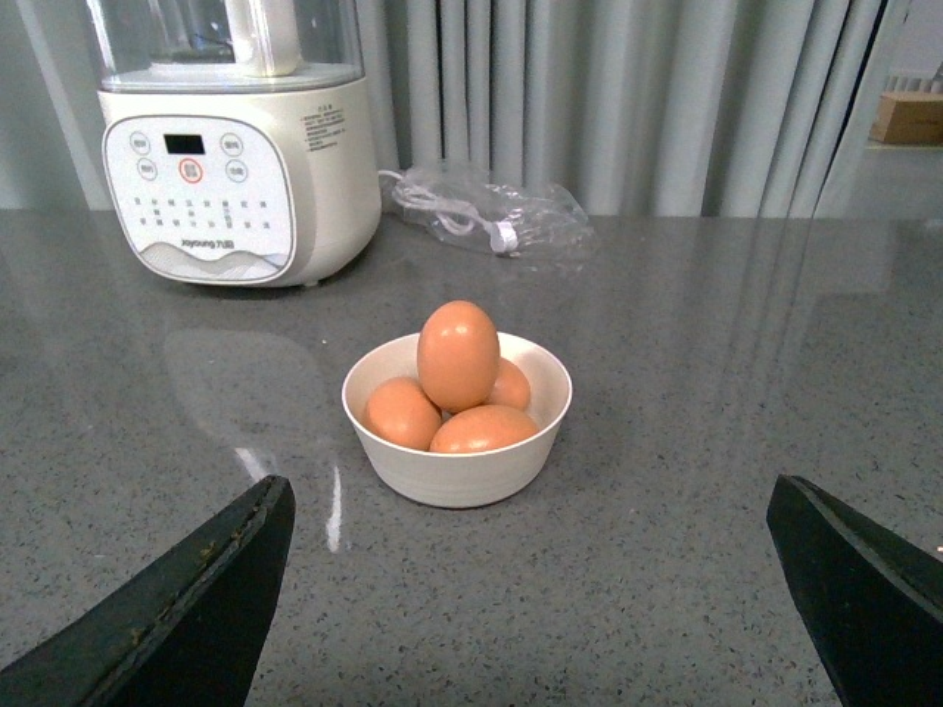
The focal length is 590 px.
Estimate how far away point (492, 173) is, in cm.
70.3
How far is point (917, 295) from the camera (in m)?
0.515
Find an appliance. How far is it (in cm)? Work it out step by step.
Position in the image: (237, 146)
Edge pixels: (104, 152), (369, 122)
Apparent size = sqrt((369 - 104)^2 + (152 - 122)^2) = 267 px
Physical size: about 21.2 cm
Depth = focal length * physical size / apparent size = 590 * 21.2 / 267 = 46.8 cm
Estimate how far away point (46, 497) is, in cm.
30.3
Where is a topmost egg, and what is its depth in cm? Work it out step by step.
Position in the image: (460, 349)
Edge pixels: (458, 301), (458, 411)
Apparent size = 411 - 301 = 110 px
Physical size: about 5.7 cm
Depth = focal length * physical size / apparent size = 590 * 5.7 / 110 = 30.6 cm
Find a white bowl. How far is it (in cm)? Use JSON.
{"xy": [428, 477], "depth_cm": 27.5}
